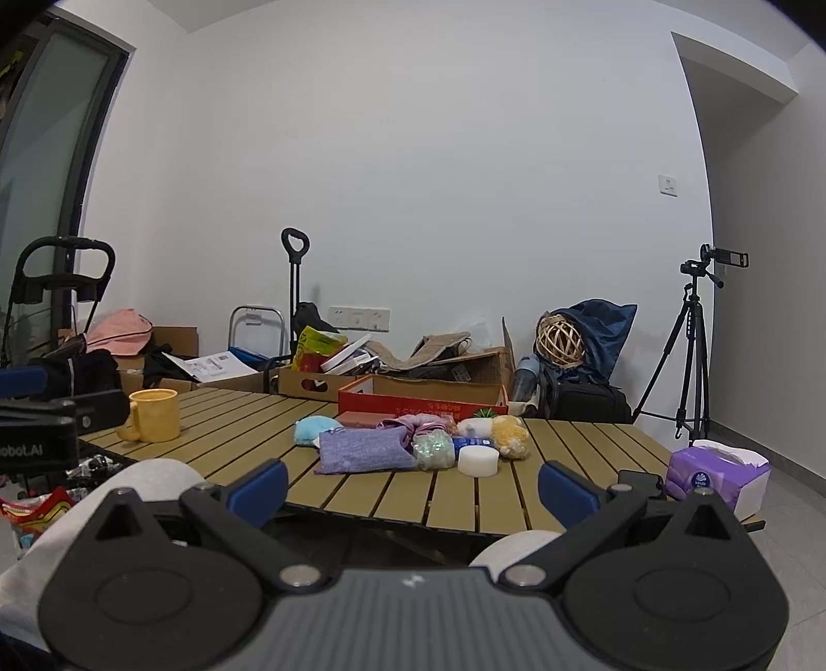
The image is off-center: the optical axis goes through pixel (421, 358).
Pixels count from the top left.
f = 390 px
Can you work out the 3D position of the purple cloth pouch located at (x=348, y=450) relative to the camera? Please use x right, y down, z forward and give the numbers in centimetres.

(-9.5, 11.1, 54.0)

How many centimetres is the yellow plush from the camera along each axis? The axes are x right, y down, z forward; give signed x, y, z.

(15.6, 10.5, 60.1)

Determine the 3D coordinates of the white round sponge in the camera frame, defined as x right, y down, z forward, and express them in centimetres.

(9.0, 12.4, 53.6)

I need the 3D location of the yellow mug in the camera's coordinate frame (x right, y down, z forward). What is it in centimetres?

(-44.5, 8.0, 54.3)

